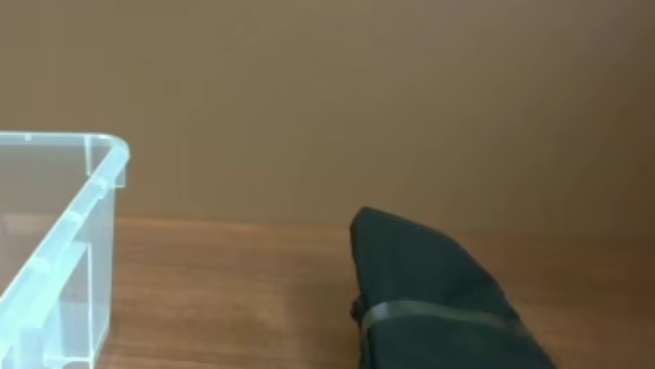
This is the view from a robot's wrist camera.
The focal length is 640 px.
What is the distance between pixel (x=317, y=204) and pixel (x=206, y=141), measured point to point (mm)? Roughly is fine.
Answer:
124
Range to pixel (x=206, y=141) (mm)? Roughly is fine.
Answer:
593
distance from pixel (x=444, y=71) to pixel (x=601, y=192) (mm)? Roughly is fine.
Answer:
191
Estimate depth: pixel (x=153, y=153). (in mm) Roughly is fine.
Answer:
594
Report the point-to-point distance between pixel (x=286, y=256) and pixel (x=153, y=153). (in mm) Roughly is fine.
Answer:
162
How far does the camera sit from pixel (x=444, y=71) (mm)? Roughly is fine.
Answer:
583
